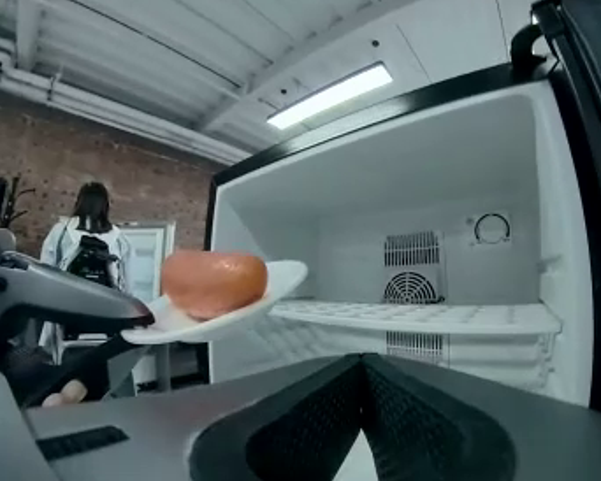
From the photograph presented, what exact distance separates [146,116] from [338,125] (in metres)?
2.865

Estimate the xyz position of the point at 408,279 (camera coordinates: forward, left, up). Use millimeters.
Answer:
(367, -157, -61)

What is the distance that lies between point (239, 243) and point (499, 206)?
1.179 ft

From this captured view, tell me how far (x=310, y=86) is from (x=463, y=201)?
8.210 ft

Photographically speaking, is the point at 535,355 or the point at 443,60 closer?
the point at 535,355

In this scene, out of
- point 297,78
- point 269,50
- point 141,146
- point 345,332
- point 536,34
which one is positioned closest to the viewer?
point 536,34

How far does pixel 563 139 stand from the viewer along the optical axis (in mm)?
100

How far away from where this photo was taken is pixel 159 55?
2009 millimetres

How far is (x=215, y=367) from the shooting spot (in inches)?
13.05

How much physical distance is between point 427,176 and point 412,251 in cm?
14.3

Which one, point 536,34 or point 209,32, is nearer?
point 536,34

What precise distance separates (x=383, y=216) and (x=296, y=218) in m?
0.146

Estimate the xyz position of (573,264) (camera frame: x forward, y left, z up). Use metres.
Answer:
(0.096, -0.145, -0.016)

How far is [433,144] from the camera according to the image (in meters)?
0.201

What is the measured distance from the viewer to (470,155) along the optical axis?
205 mm

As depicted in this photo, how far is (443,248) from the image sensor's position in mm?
335

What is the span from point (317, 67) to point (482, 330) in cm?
250.6

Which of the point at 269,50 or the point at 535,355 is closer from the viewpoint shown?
the point at 535,355

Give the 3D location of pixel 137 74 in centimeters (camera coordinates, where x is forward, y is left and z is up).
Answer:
(224.0, 167.1, 156.5)

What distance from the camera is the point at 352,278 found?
1.433ft

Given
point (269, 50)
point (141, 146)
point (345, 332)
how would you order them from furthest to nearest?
point (141, 146) > point (269, 50) > point (345, 332)

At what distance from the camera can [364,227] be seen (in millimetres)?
431

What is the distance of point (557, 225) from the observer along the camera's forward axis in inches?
4.59
